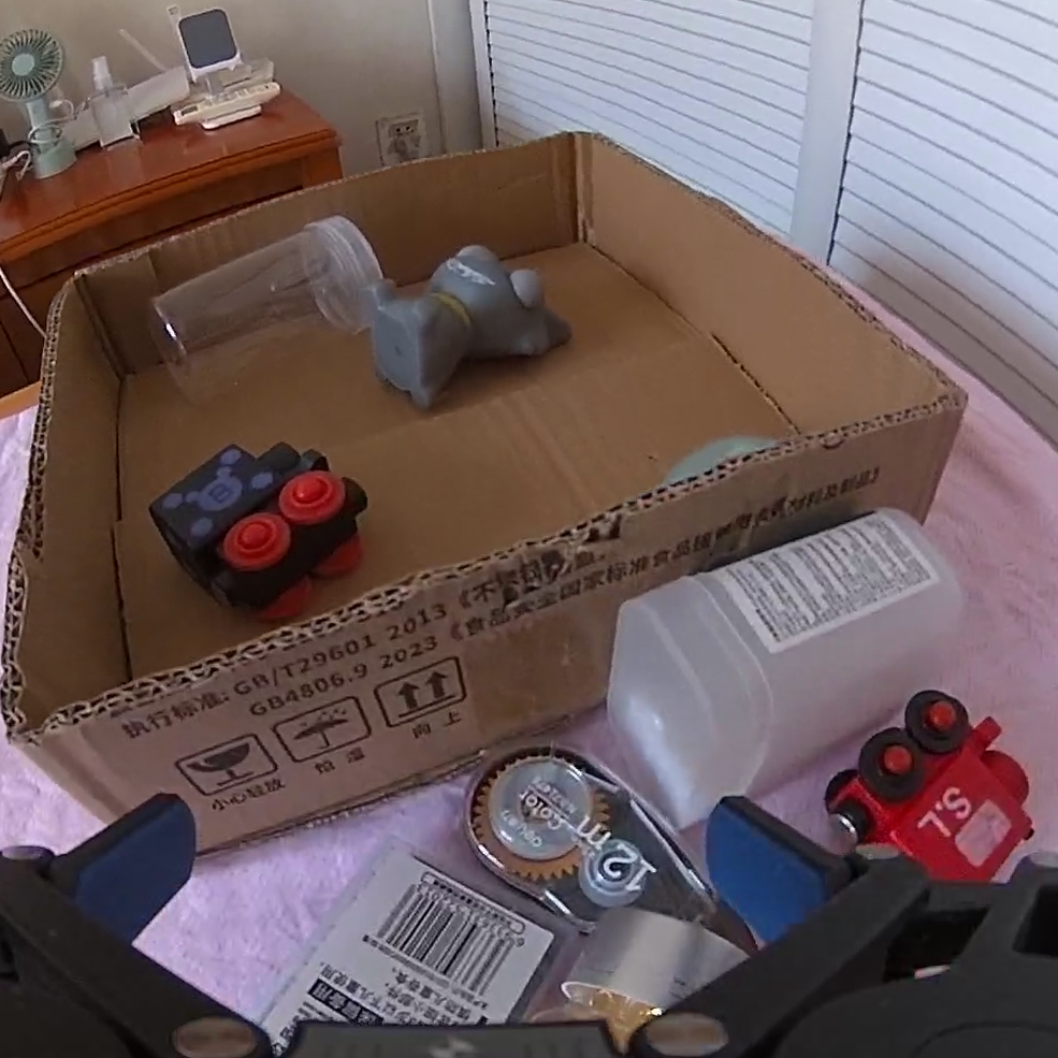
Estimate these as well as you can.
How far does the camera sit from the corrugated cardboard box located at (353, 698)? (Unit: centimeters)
roughly 17.6 cm
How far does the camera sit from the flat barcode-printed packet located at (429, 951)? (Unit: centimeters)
roughly 17.2 cm
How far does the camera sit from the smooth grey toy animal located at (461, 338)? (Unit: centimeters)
roughly 28.4 cm
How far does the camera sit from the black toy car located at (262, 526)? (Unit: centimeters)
roughly 22.2 cm
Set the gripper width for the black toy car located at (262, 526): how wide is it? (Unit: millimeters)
roughly 51 mm
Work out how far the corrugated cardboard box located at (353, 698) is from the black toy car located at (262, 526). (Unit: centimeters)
roughly 7.1 cm
